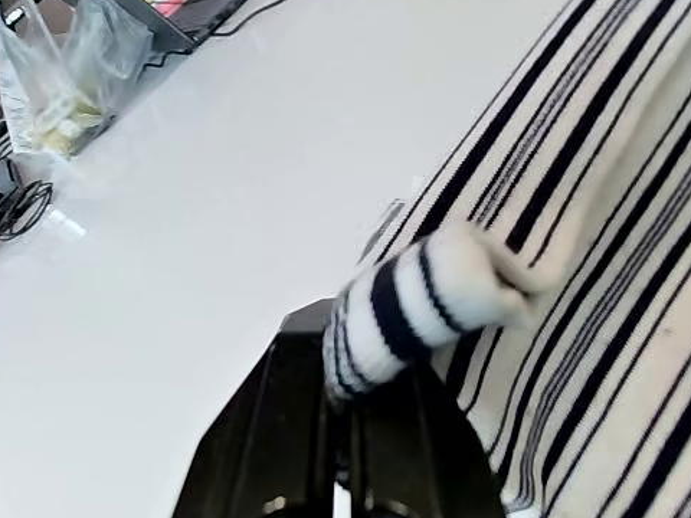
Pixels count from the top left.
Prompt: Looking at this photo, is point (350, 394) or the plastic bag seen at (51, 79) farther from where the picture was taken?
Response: the plastic bag seen at (51, 79)

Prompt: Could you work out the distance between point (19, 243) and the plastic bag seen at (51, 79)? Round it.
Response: 0.22 metres

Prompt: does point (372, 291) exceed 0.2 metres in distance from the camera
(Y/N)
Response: N

